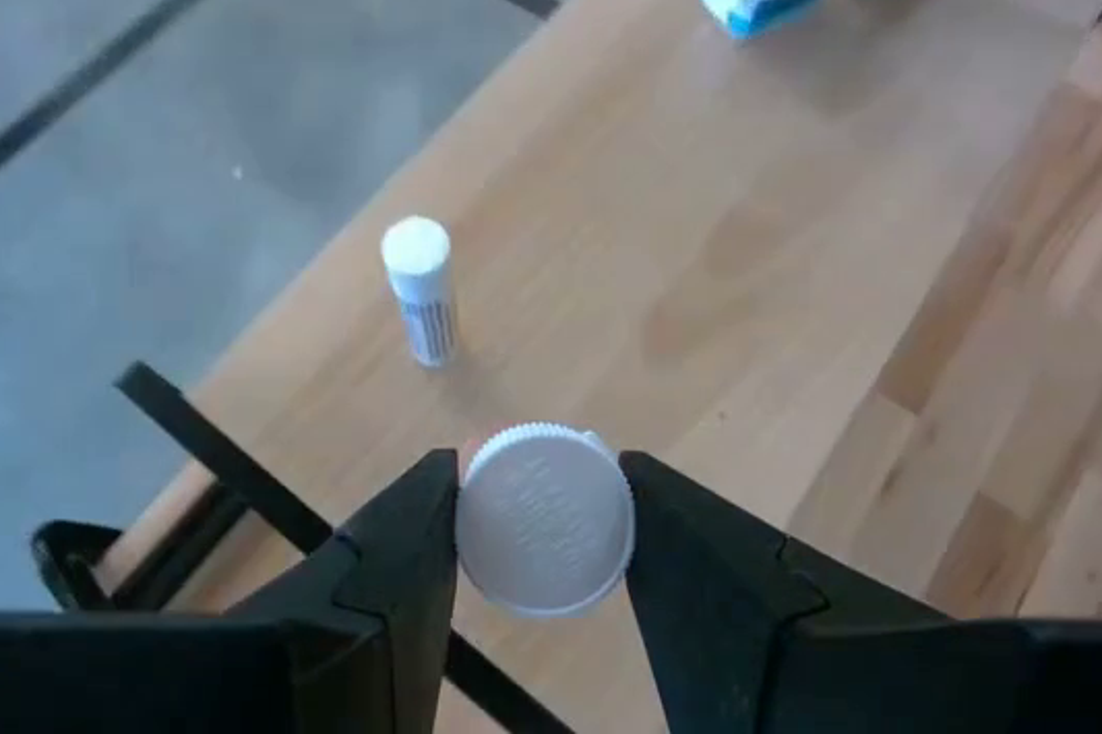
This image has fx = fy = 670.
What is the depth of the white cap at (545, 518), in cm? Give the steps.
True span ≈ 2.7 cm
Opposite edges: (545, 424), (545, 617)
Span in the image = 617 − 424 = 193 px
Distance from the camera = focal length × true span ÷ span in the image = 670 × 2.7 ÷ 193 = 9.4 cm
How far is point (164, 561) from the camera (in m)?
0.358
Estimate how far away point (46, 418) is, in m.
1.278
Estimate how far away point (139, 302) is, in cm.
136.0
